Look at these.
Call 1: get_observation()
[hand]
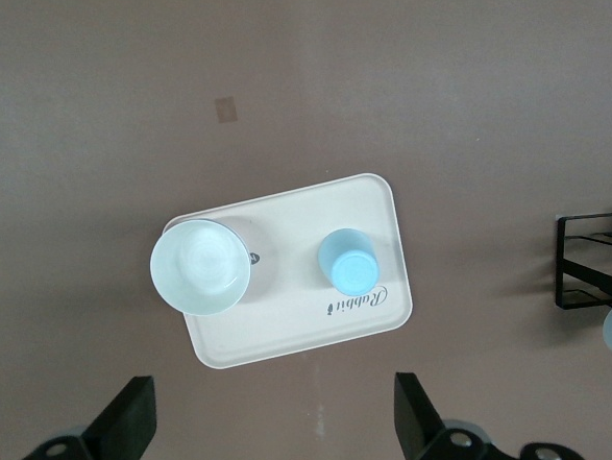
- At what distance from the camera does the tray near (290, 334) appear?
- 56.6 cm
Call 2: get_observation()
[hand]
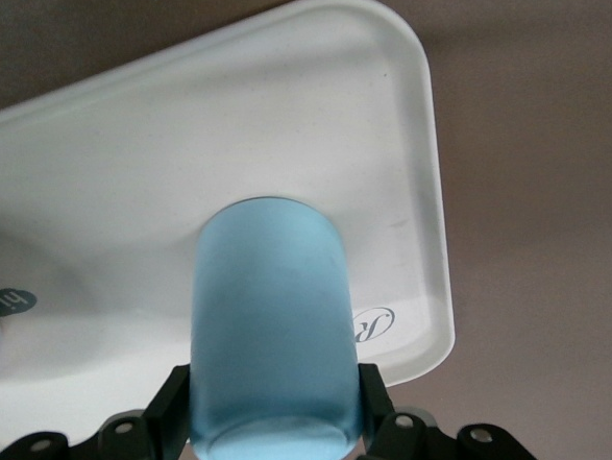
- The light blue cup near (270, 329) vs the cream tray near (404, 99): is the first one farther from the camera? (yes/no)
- no
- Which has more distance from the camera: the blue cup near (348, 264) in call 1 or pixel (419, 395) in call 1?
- the blue cup near (348, 264) in call 1
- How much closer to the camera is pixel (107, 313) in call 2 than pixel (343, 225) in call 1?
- 34.3 cm
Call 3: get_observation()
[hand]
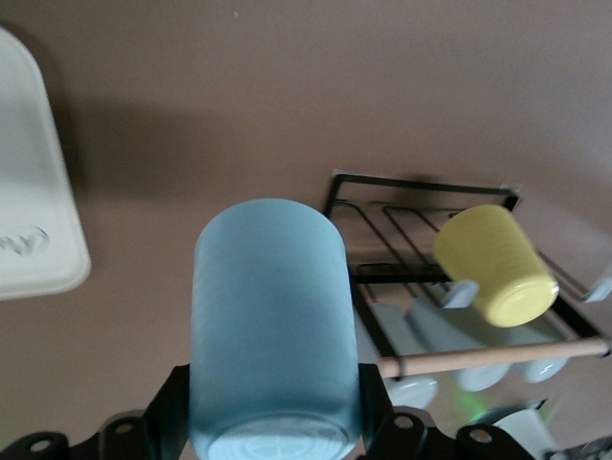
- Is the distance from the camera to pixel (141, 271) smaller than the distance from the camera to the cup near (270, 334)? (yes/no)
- no
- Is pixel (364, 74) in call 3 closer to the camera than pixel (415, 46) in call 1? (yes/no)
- yes
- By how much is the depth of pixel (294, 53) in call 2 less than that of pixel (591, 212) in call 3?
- 40.6 cm
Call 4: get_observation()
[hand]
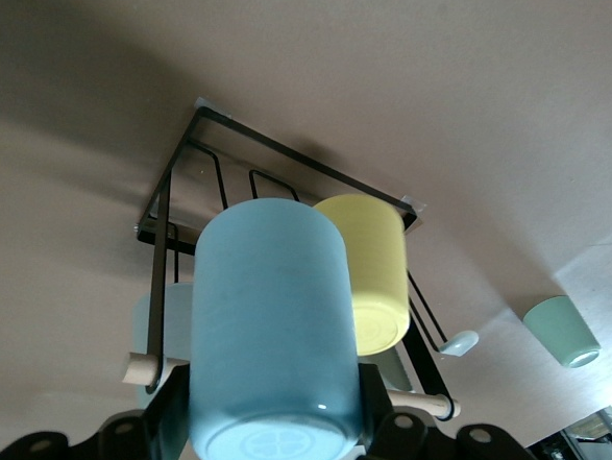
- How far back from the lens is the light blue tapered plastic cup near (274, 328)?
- 12.4 cm
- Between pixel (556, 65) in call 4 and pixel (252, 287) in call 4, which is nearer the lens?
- pixel (252, 287) in call 4
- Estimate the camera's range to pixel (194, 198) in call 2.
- 16.5 cm
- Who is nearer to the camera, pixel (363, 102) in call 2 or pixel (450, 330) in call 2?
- pixel (363, 102) in call 2
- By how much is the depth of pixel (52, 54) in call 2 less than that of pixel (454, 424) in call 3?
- 70.6 cm
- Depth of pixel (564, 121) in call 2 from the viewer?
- 16.7 cm
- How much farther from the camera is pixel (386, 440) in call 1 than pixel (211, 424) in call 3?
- 49.2 cm
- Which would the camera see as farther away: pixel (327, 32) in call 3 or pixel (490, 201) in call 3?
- pixel (490, 201) in call 3
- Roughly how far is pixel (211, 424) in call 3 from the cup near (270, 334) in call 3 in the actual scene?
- 3.0 cm
